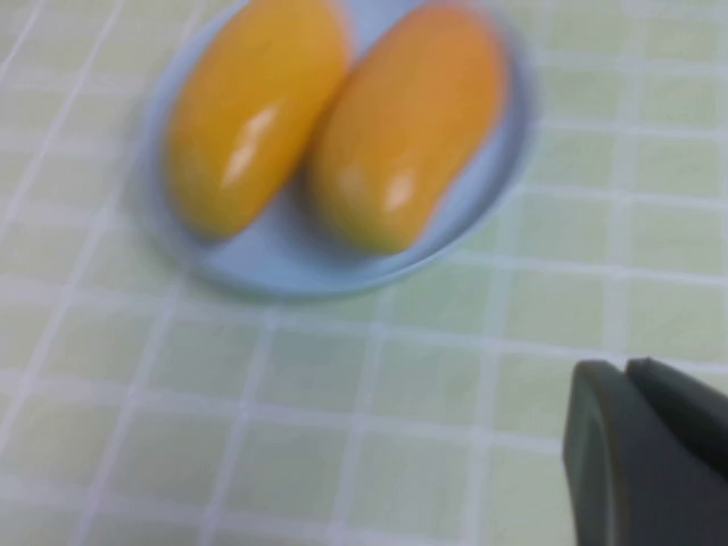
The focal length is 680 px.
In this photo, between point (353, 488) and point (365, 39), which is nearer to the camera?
point (353, 488)

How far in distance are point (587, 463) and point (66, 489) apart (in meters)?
0.231

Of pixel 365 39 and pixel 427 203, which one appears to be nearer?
pixel 427 203

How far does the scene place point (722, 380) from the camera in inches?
10.75

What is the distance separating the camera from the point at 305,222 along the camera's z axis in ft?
1.051

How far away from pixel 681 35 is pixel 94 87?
31.6 cm

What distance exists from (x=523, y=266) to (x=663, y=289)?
0.059 meters

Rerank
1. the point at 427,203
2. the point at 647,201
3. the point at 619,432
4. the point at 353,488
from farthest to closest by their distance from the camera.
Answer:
the point at 647,201, the point at 427,203, the point at 353,488, the point at 619,432

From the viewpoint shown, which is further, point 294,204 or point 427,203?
point 294,204

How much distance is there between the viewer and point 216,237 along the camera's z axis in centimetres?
30.3

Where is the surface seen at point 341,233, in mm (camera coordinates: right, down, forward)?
(-5, -20, 288)

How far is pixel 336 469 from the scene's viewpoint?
0.263m

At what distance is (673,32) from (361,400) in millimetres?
262

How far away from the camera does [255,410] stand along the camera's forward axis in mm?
278

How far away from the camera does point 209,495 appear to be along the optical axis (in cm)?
26.0

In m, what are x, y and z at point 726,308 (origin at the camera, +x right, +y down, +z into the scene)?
(0.155, 0.012, 0.289)

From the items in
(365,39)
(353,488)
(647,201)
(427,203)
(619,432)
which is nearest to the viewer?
(619,432)

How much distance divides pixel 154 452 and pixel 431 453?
0.357 feet

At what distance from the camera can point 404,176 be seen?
10.89 inches

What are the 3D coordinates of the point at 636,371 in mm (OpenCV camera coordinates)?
(45, 15, 111)

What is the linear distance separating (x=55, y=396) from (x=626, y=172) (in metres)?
0.274

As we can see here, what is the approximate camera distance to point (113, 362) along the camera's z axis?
293 millimetres

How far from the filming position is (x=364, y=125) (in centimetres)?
28.3
